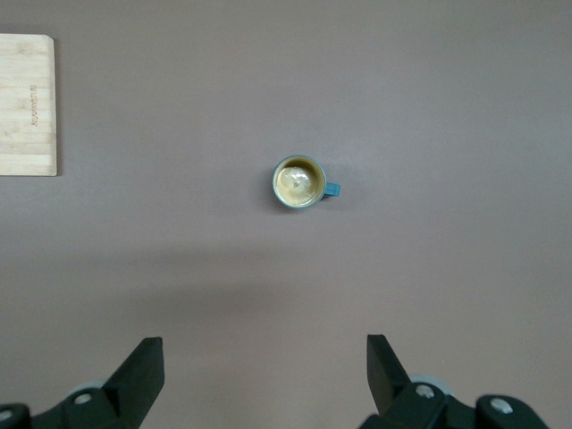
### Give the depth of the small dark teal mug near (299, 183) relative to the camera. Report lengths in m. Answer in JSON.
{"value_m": 0.591}

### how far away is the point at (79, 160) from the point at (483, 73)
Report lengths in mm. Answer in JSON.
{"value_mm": 734}

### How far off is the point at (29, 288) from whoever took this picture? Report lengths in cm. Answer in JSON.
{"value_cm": 62.5}

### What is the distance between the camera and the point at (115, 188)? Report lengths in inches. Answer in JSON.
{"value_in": 24.2}

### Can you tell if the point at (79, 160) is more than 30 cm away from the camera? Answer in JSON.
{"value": true}

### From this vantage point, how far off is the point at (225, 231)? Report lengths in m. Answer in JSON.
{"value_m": 0.623}

